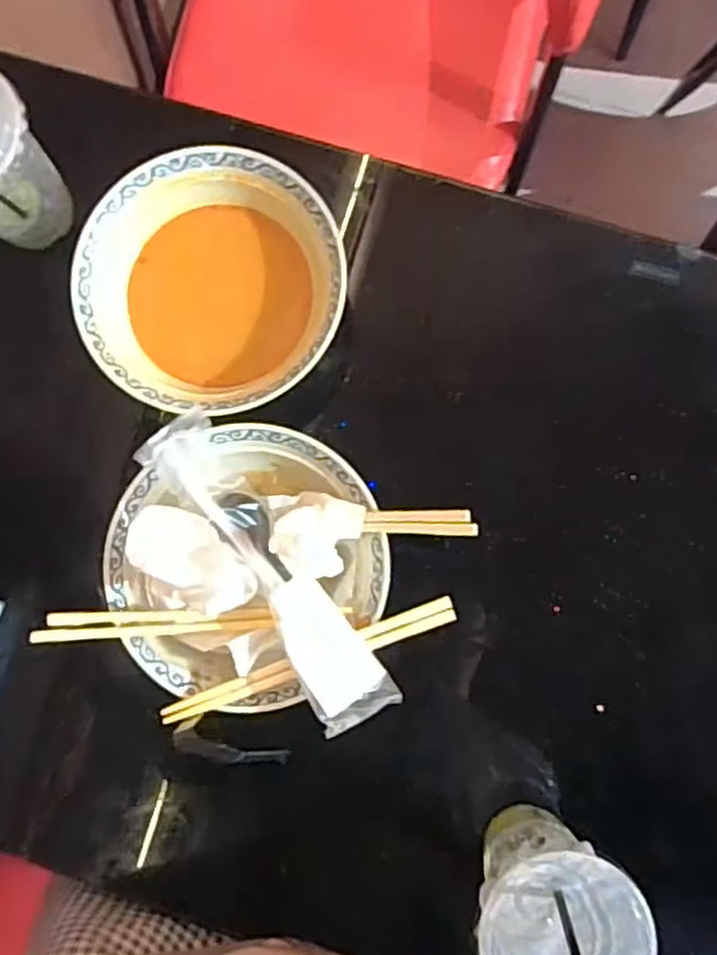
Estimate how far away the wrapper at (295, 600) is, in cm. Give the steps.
Endpoints: (165, 425), (368, 718)
Real size ≈ 22.4 cm
Apparent size = √((368 - 165)² + (718 - 425)²) = 356 px
Focal length ≈ 720 px
Depth = focal length × real size / apparent size = 720 × 22.4 / 356 = 45.3 cm
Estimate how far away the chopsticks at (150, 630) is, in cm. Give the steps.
Endpoints: (28, 638), (274, 622)
Real size ≈ 16.1 cm
Apparent size = √((274 - 28)² + (638 - 622)²) = 247 px
Depth = focal length × real size / apparent size = 720 × 16.1 / 247 = 46.9 cm
